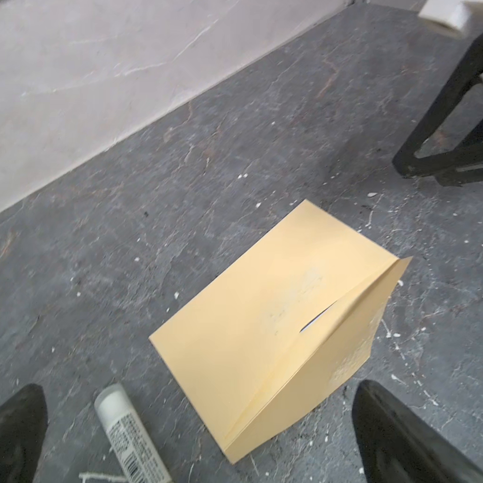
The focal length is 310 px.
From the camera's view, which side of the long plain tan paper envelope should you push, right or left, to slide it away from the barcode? left
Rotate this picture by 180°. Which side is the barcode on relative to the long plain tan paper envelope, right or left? right
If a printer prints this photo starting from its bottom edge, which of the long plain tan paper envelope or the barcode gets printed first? the barcode
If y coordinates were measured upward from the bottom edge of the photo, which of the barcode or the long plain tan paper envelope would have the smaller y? the barcode
